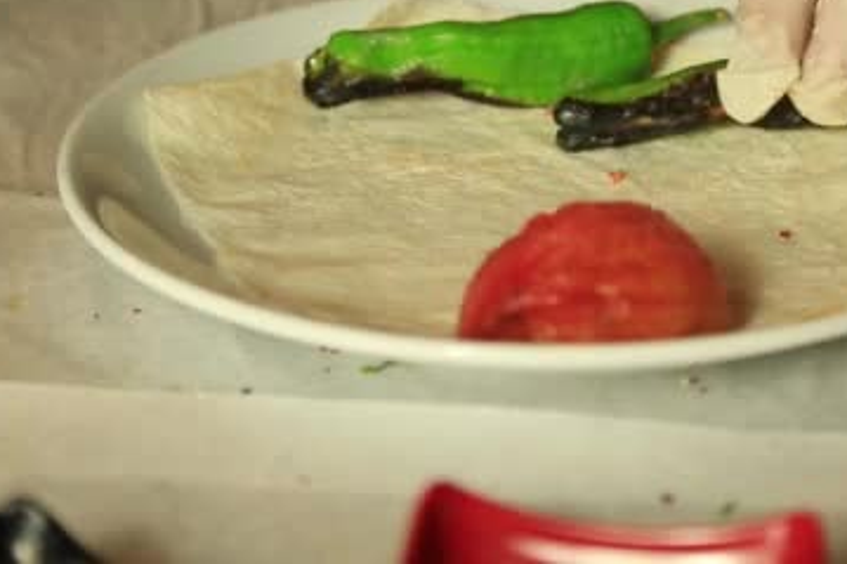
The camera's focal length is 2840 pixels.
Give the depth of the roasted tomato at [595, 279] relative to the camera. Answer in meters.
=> 0.676
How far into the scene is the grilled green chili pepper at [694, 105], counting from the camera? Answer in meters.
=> 0.806
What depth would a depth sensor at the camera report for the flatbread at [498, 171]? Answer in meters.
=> 0.793
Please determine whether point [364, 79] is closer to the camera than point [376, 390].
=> no
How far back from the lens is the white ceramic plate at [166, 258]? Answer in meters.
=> 0.731
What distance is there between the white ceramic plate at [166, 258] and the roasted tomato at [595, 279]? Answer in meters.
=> 0.123
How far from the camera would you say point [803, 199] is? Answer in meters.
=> 0.770
